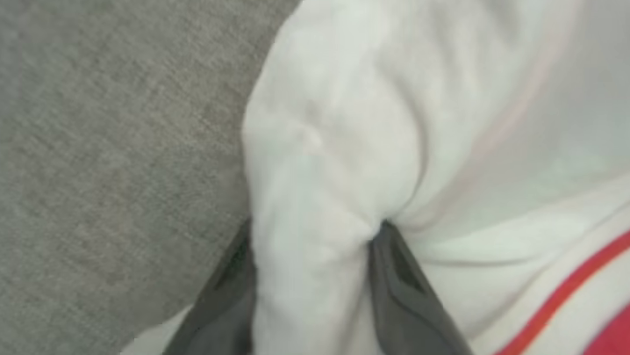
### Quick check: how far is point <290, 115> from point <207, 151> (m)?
0.023 m

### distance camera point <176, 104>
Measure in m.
0.097 m

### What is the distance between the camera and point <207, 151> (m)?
0.097 m

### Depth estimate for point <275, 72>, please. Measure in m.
0.087 m

